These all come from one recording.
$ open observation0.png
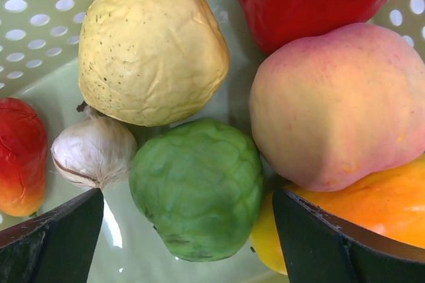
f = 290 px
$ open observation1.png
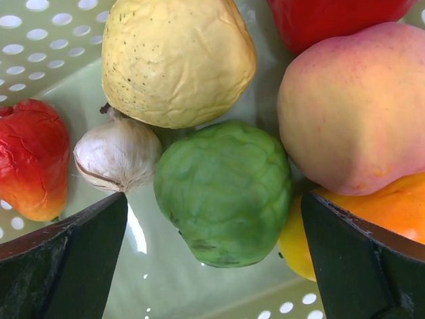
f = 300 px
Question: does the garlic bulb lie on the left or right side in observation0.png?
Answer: left

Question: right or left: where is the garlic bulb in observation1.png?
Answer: left

